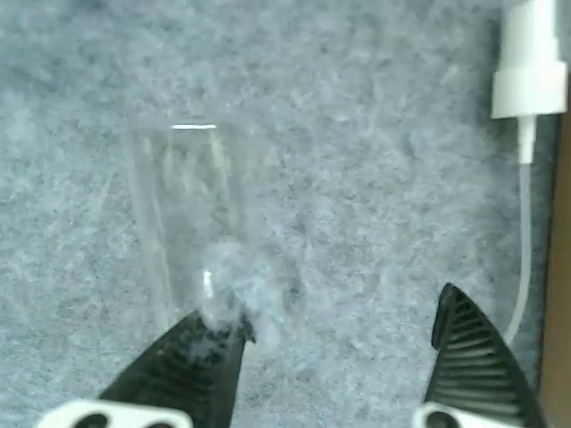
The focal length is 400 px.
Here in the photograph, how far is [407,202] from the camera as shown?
16.5cm

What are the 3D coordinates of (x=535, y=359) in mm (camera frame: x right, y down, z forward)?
(110, 67, 185)

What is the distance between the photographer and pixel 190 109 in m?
0.16

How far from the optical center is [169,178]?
0.534 ft

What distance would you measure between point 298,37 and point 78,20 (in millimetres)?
81

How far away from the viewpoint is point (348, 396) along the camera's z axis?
7.49 inches

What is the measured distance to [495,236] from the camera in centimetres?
16.9

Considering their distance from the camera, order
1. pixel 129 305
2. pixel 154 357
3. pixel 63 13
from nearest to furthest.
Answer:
pixel 154 357
pixel 63 13
pixel 129 305

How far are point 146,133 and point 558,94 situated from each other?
14.8cm

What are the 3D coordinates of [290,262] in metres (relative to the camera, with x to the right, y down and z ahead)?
(-0.002, 0.021, 0.172)

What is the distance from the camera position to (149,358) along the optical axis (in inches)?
3.49

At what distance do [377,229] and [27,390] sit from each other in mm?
179

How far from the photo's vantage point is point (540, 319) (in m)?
0.18

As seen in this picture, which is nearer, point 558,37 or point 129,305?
point 558,37

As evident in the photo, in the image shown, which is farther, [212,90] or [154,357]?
[212,90]

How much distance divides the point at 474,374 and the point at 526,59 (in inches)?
4.18

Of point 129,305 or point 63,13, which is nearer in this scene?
point 63,13

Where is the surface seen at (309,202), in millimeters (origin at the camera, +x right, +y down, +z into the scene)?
(5, -5, 165)

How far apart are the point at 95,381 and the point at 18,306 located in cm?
4.8

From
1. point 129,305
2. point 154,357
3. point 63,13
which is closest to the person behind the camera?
point 154,357

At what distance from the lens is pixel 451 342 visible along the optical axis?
9.5 centimetres

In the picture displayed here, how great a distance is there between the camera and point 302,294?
176mm

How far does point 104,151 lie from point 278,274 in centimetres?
8.6
